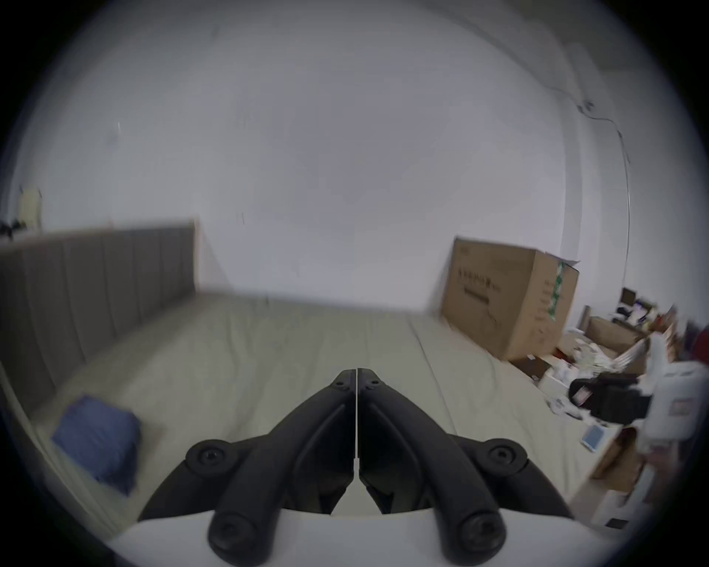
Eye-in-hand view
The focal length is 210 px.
In this photo, of point [418, 384] and point [224, 366], the more distant one is point [418, 384].
A straight line from point [418, 384] to point [224, 366] would be 56.1 centimeters long.
From the viewpoint of this photo, point [380, 212] is 109.7 centimeters away.
Point [505, 253] appears at a camera distance of 81.3 centimeters.
Along the camera's viewing axis, point [243, 257] is 103.6 centimeters out.
From the viewpoint of this photo, point [308, 384] is 49.9 centimeters away.
Relative to the camera, point [298, 302] sits at a depth of 107.9 centimeters.
